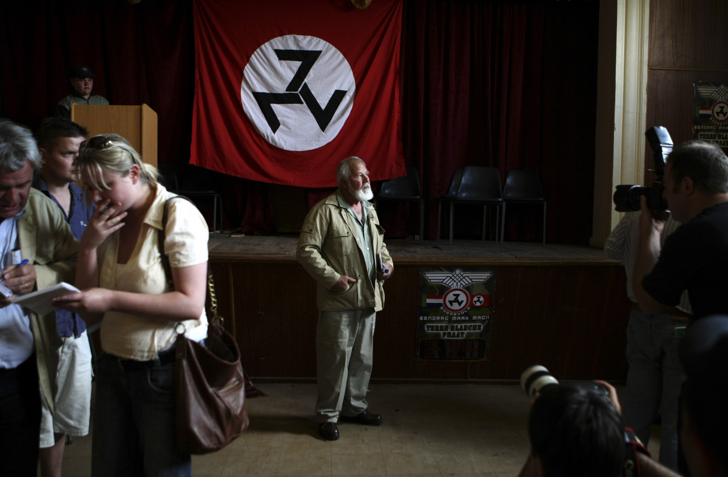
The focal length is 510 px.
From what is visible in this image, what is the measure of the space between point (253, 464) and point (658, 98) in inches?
175

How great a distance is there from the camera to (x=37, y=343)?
1461mm

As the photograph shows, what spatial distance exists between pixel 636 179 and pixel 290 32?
3616mm

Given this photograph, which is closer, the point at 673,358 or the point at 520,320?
the point at 673,358

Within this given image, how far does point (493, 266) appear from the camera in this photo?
3627 mm

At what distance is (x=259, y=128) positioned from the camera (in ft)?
16.9

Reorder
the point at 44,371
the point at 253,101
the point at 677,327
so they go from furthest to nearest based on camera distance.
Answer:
the point at 253,101 > the point at 677,327 > the point at 44,371

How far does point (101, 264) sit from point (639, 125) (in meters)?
4.71

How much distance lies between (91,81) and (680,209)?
468 cm

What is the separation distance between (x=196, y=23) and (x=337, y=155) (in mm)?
1900

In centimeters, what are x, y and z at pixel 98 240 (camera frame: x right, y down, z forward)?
(-66, 0, 127)

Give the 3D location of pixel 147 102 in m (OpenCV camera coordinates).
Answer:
(-2.26, -1.42, 5.37)

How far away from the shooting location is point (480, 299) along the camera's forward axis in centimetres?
362

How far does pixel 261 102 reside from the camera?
16.9 ft

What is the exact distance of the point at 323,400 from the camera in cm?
286

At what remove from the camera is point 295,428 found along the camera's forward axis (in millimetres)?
2955

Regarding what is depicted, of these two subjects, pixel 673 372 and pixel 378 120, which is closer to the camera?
pixel 673 372

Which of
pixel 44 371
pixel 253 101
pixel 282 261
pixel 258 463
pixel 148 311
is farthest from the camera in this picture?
pixel 253 101

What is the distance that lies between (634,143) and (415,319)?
9.12ft

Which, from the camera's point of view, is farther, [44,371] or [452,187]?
[452,187]

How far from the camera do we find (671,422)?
209cm

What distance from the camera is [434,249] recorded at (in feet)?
14.3

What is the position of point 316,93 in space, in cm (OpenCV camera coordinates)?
(-48, -146, 518)
